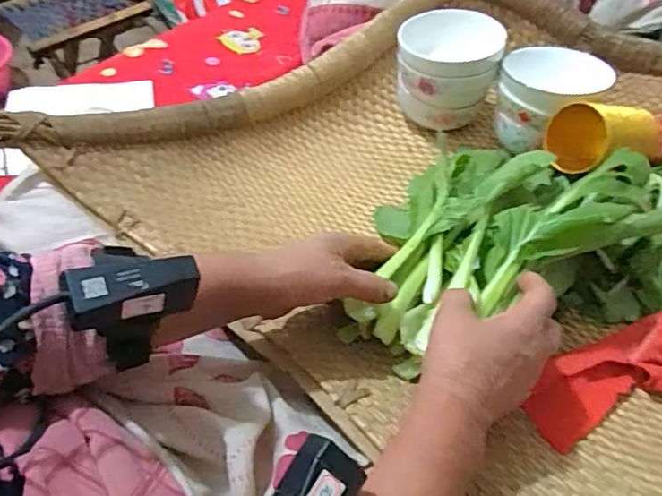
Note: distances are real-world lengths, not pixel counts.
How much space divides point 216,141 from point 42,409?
0.37 m

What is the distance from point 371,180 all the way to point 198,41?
485 mm

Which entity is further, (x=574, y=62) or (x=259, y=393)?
(x=574, y=62)

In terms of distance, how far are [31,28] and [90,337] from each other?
1383mm

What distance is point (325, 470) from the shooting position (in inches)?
10.83

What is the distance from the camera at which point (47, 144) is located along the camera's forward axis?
0.50m

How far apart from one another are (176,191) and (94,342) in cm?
26.3

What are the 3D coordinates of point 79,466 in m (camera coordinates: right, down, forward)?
(-0.133, 0.115, 0.298)

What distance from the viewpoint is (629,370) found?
0.46m

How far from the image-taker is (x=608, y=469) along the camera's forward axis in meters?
0.40

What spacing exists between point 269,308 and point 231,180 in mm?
256

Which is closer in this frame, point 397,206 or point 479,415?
point 479,415

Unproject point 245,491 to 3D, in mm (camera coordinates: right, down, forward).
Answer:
(-52, 147, 340)

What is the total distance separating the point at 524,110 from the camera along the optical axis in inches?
25.05

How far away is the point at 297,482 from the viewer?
0.27 m

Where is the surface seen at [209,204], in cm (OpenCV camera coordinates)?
(-12.4, -4.4, 57.3)

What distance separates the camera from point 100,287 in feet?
1.00

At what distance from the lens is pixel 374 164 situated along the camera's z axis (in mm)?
706

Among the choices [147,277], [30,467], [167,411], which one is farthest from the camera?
[167,411]

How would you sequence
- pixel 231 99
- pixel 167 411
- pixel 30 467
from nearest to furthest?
1. pixel 30 467
2. pixel 167 411
3. pixel 231 99

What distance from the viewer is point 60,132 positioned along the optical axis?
1.681 ft

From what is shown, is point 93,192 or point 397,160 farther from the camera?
point 397,160

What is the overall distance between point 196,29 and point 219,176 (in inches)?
19.68
